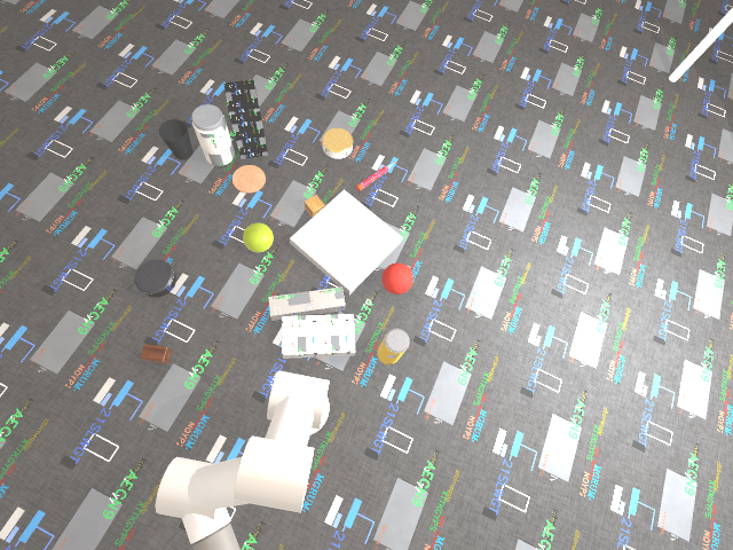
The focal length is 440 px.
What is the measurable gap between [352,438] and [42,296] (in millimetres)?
777

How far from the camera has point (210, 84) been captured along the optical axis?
50.63 inches

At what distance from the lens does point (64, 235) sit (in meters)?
1.069

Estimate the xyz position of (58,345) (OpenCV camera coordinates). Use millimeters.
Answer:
(-680, 156, 972)

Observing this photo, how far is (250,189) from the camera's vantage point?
3.809 feet

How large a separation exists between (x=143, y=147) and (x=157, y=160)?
0.197 ft

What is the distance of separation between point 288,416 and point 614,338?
851mm

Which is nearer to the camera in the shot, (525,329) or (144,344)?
(144,344)

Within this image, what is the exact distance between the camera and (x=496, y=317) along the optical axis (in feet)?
3.588

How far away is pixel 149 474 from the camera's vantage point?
89.4cm

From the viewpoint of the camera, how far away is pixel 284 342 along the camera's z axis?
3.225 ft

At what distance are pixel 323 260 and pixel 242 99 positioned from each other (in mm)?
434

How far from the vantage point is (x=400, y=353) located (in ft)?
2.983

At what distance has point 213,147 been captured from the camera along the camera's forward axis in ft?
3.629

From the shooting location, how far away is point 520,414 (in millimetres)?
1010

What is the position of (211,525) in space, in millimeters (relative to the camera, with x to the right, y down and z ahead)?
(-244, 394, 692)

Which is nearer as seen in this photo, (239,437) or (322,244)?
(239,437)

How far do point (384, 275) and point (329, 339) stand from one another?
0.201m

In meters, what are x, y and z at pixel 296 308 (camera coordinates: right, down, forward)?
(-0.163, 0.078, 1.014)

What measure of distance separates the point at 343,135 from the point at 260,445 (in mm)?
867
